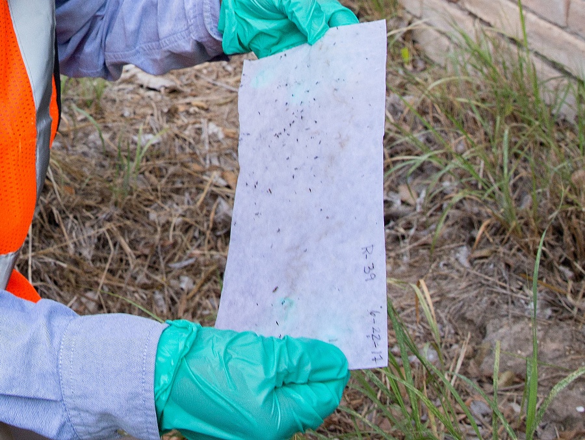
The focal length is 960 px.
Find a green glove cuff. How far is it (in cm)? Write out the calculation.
Position in the image: (171, 359)
Edges: (158, 429), (182, 320)
Span in pixels = √((182 - 158)² + (429 - 320)²) = 112 px
Real span ≈ 8.9 cm
Distance from the camera = focal length · real span / span in pixels = 960 · 8.9 / 112 = 76.3 cm
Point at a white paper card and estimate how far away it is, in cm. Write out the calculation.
Position in the image: (312, 197)
Edges: (307, 335), (333, 28)
Span in pixels = √((333 - 307)² + (335 - 28)²) = 308 px
Real span ≈ 27.6 cm
Distance from the camera = focal length · real span / span in pixels = 960 · 27.6 / 308 = 86.0 cm
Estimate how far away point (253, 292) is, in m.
0.869
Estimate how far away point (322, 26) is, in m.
0.909
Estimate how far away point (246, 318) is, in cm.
86.7
